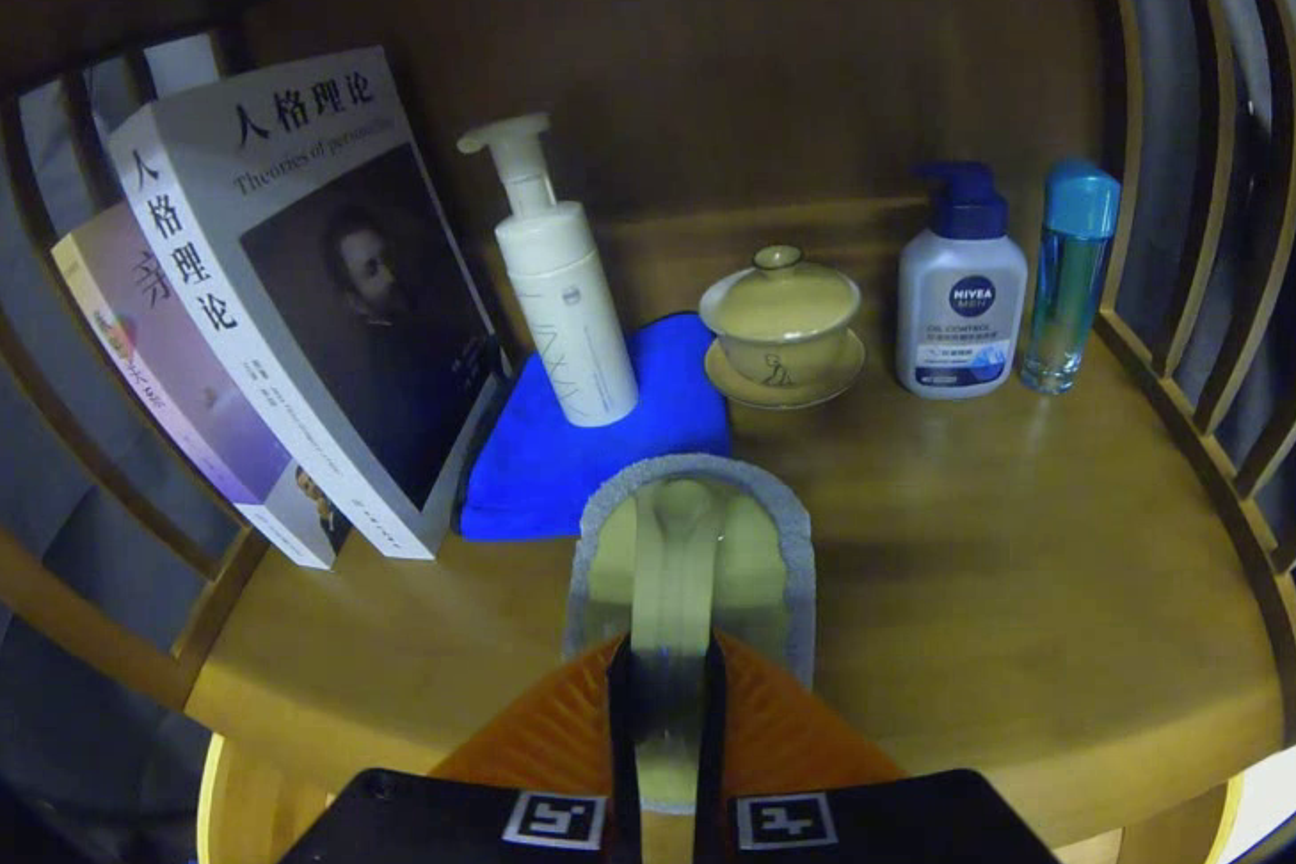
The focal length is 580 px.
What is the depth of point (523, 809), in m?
0.060
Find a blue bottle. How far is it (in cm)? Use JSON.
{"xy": [1083, 192], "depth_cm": 18.9}
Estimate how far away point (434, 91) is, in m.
0.263
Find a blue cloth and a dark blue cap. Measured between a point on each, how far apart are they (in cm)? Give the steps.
Blue cloth: at (546, 463), depth ~ 27.1 cm
Dark blue cap: at (973, 210), depth ~ 21.3 cm
Gap across the image ~ 22.7 cm
Depth gap = 27.1 - 21.3 = 5.8 cm
Distance = sqrt(gap across the image**2 + depth gap**2) = sqrt(22.7**2 + 5.8**2) = 23.4 cm
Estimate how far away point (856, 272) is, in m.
0.327
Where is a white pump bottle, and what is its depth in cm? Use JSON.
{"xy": [546, 240], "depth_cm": 23.4}
